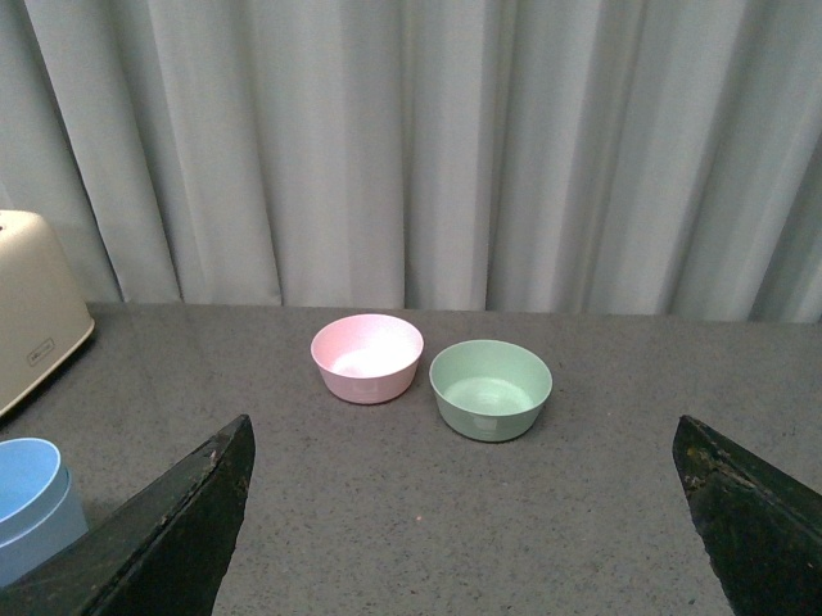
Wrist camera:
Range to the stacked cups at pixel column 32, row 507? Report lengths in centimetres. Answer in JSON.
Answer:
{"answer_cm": 31.2}
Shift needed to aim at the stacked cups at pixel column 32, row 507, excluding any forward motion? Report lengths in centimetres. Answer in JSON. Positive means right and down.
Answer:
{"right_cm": -24.2, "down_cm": 19.0}
